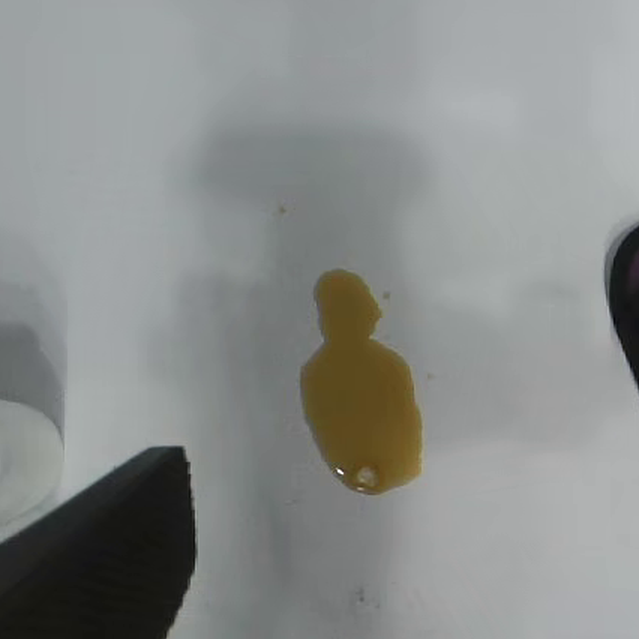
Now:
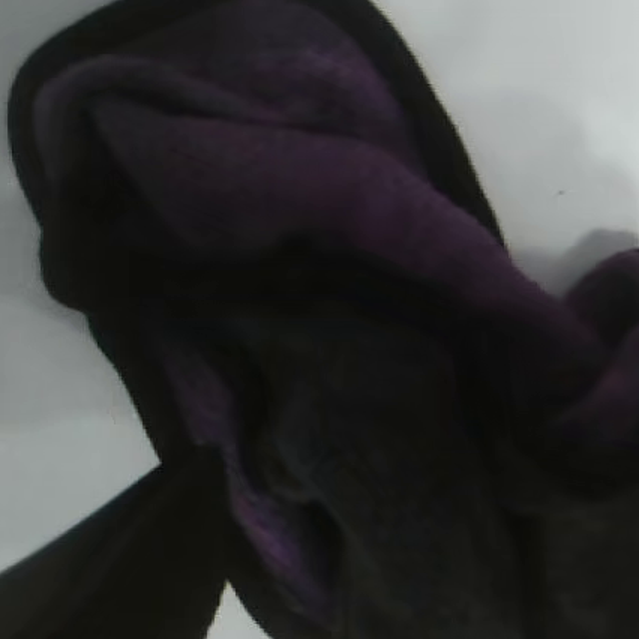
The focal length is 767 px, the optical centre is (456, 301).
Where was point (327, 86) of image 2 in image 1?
out of view
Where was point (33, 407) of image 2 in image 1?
[596, 418]
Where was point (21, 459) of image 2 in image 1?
[586, 446]
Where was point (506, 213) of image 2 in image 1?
out of view
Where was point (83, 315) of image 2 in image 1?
[628, 370]
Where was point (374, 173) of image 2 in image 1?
out of view
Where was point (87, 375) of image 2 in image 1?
[627, 403]
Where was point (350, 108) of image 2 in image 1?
out of view
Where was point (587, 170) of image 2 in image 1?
out of view
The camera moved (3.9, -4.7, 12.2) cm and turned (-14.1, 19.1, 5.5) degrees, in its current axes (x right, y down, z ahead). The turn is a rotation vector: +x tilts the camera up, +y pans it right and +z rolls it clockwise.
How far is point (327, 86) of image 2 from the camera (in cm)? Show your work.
In image 1: out of view, so can't triangulate
Estimated depth ≈ 13.7 cm
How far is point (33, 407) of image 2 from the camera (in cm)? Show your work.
In image 1: (596, 418)
Lens distortion: small
With the camera's turn undone = (596, 418) rotated by (14.1, -19.1, -5.5) degrees = (338, 225)
Shift in x = 338 - 33 = 305 px
Pixels from centre = 338 - 456 = -118 px
Depth = (focal length × move right - pixels from centre × move ahead) / shift = (767 × 3.9 - (-118) × 12.2) / 305 = (2991.3 - (-1439.6)) / 305 = 4430.9 / 305 = 14.5 cm
